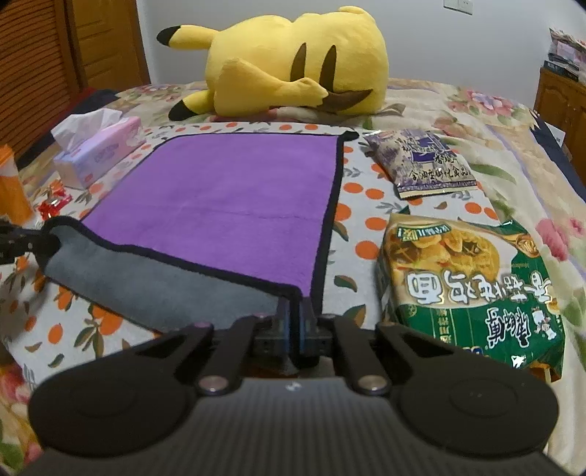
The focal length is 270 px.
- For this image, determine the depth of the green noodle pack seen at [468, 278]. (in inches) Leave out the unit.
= 5.6
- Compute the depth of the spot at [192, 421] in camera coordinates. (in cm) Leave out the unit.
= 4.1
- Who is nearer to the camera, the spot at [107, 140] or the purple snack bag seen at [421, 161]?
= purple snack bag seen at [421, 161]
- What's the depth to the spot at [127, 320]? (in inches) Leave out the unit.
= 6.7
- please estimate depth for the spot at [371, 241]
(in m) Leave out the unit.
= 0.220
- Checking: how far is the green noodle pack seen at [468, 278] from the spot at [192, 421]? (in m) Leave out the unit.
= 0.163
